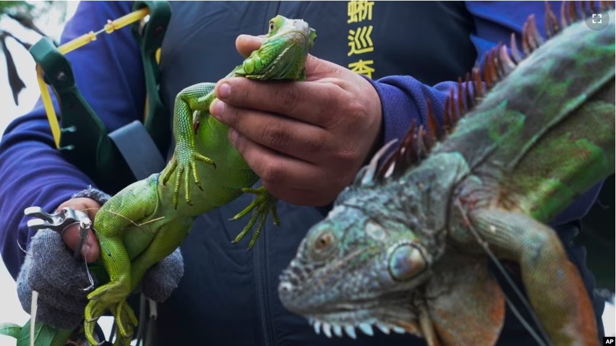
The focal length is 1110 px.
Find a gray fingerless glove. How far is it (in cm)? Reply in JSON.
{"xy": [75, 278], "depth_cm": 75.9}
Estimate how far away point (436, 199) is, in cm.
52.0
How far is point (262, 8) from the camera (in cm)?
92.5
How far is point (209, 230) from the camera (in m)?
0.907
